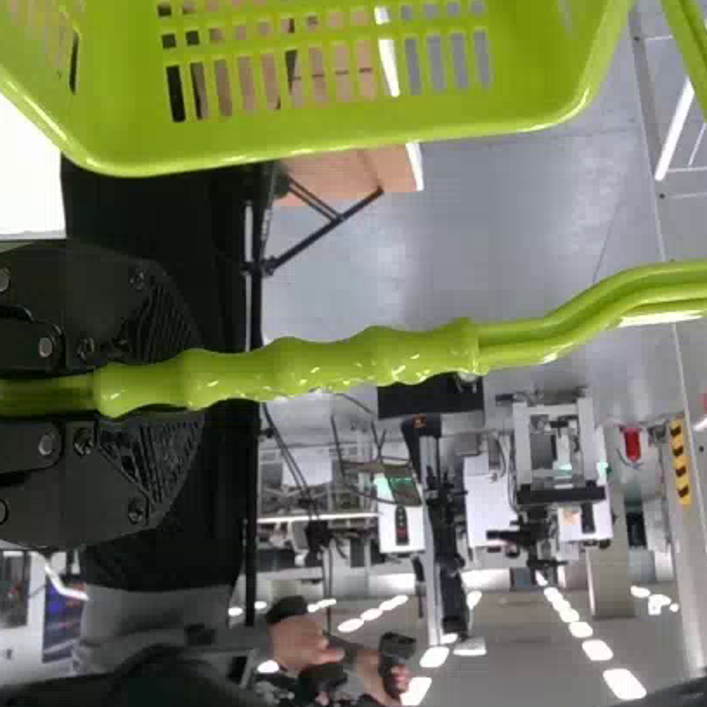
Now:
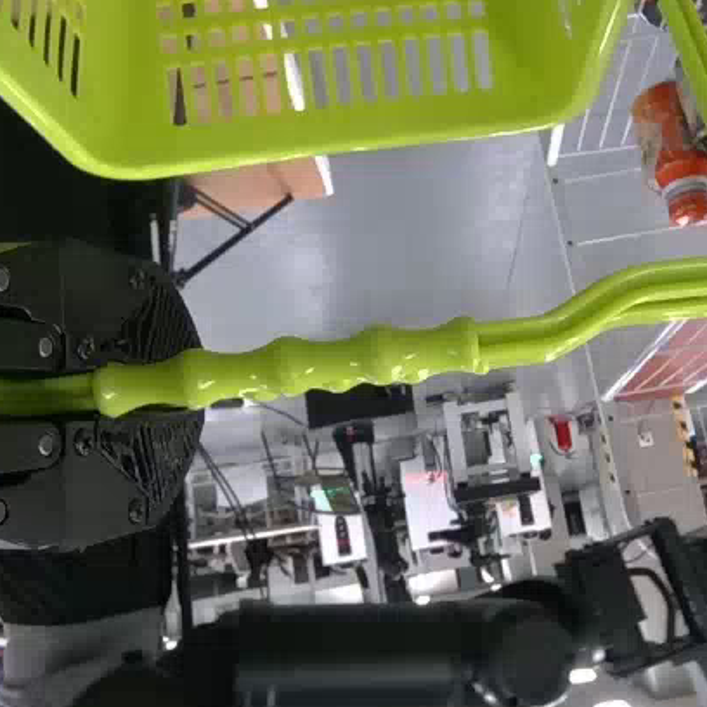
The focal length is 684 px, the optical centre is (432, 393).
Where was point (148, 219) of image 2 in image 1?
[243, 206]
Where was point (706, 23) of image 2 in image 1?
out of view
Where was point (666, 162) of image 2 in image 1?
out of view
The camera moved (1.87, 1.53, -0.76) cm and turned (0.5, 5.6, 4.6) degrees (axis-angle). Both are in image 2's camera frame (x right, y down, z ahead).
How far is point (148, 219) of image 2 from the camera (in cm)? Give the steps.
In image 1: (243, 206)
Lens distortion: small
Corrected for the turn = (243, 206) rotated by (-0.5, -5.6, -4.6) degrees = (155, 225)
Parallax in x = 155 - 148 = 7 px, too small to triangulate
Estimated depth ≈ 133.2 cm
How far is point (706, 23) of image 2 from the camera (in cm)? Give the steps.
In image 1: out of view, so can't triangulate
Estimated depth ≈ 60.3 cm
